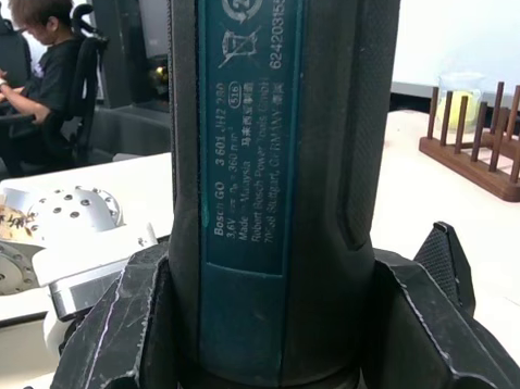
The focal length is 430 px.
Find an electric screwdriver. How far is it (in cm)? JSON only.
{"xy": [282, 67], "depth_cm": 5.8}
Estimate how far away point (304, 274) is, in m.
0.065
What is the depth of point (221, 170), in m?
0.063
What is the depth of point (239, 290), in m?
0.067
